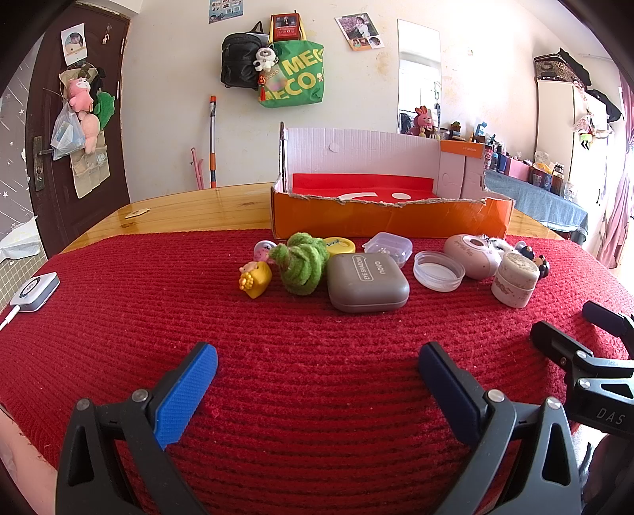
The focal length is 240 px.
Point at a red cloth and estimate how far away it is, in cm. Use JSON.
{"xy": [301, 357], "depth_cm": 11.2}
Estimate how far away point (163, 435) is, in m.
0.051
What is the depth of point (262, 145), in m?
1.071
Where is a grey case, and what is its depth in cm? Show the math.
Position in the image: (367, 282)
Endpoints: (326, 284), (408, 281)
Size in the image = sqrt((408 - 326)^2 + (284 - 281)^2) = 82 px
Real size ≈ 4.6 cm
Depth = focal length * real size / size in the image = 240 * 4.6 / 82 = 13.5 cm
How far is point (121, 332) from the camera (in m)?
0.119
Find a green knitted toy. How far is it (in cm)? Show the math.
Position in the image: (303, 264)
Endpoints: (280, 275), (327, 250)
Size in the image = sqrt((327 - 280)^2 + (275 - 250)^2) = 53 px
Real size ≈ 3.4 cm
Depth = focal length * real size / size in the image = 240 * 3.4 / 53 = 15.4 cm
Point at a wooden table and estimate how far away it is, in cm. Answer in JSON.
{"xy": [190, 206], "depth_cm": 37.9}
